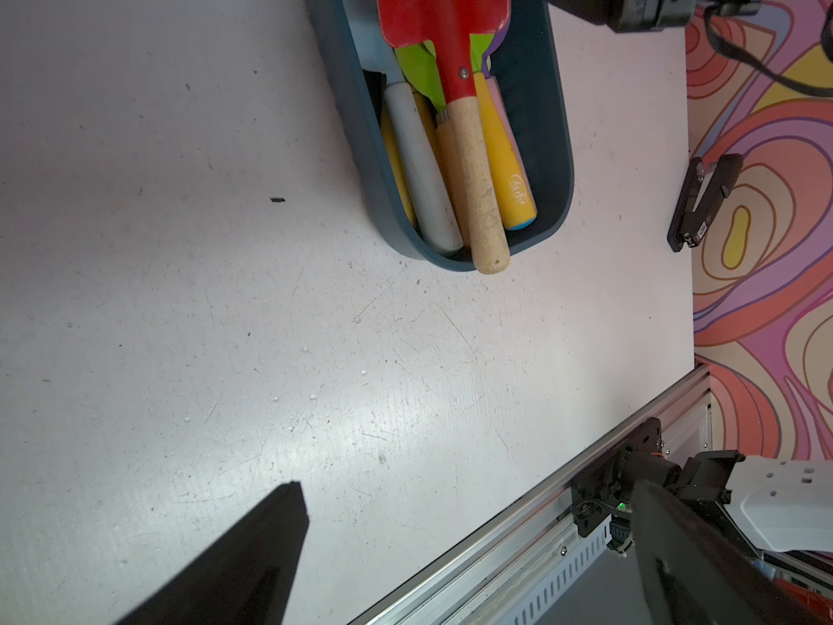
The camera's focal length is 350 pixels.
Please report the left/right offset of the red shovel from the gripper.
0.026 m to the left, roughly.
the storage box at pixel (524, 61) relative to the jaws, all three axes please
Should be 0.047 m to the right, 0.126 m up and 0.271 m forward.
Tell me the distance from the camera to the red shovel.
Its depth is about 0.173 m.
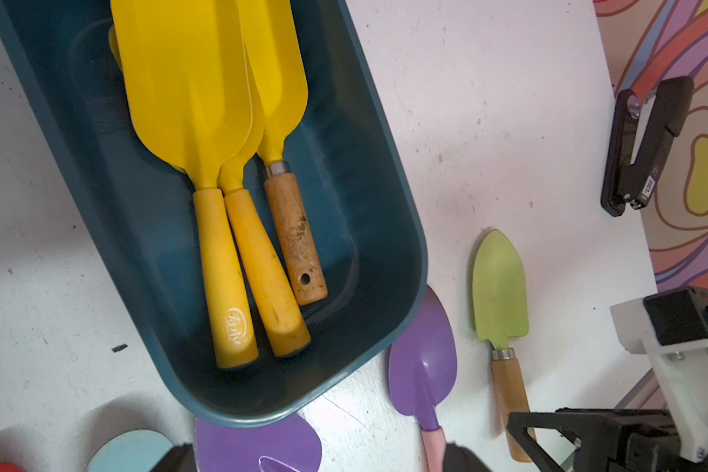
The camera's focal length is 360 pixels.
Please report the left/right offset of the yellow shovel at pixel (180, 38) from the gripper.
0.073 m to the left, roughly.
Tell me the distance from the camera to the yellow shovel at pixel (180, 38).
Its depth is about 0.195 m.
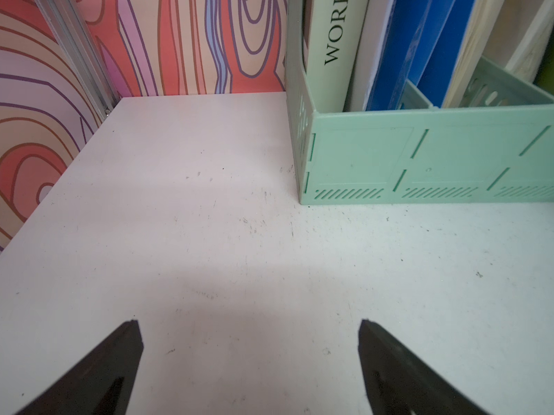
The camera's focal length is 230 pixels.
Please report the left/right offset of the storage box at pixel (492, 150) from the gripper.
0.181 m to the right, roughly.
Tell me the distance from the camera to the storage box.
Its depth is about 0.171 m.
